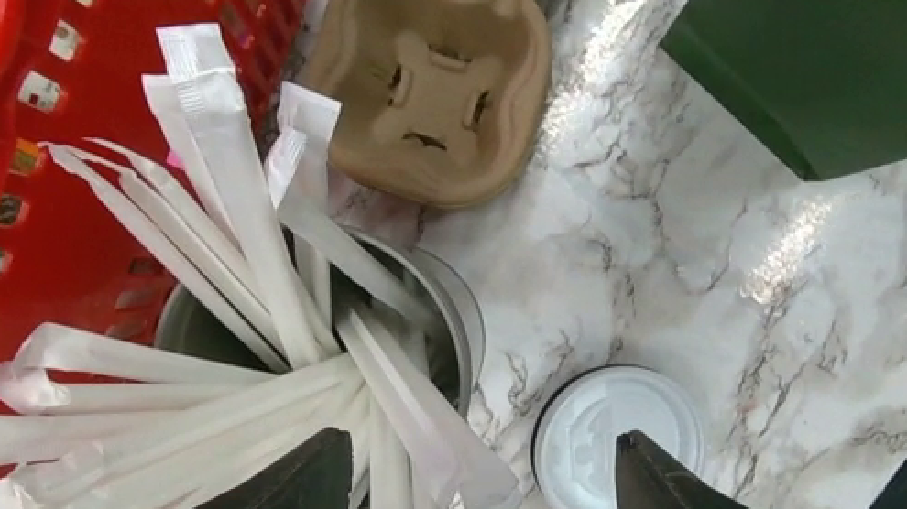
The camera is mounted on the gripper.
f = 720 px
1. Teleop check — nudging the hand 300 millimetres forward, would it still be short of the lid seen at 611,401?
No.
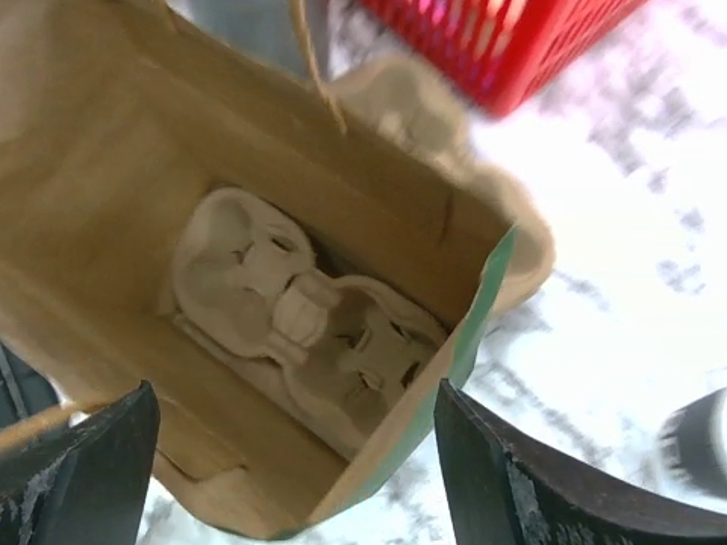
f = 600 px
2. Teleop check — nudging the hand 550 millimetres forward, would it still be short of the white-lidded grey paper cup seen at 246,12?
No.
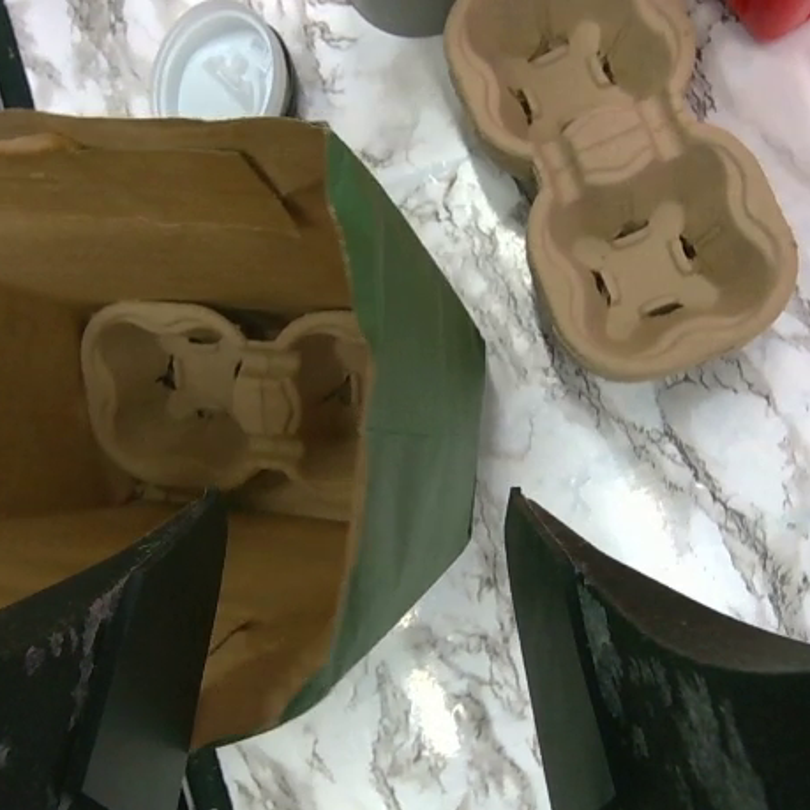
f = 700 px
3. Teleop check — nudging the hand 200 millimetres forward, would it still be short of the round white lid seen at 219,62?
Yes.
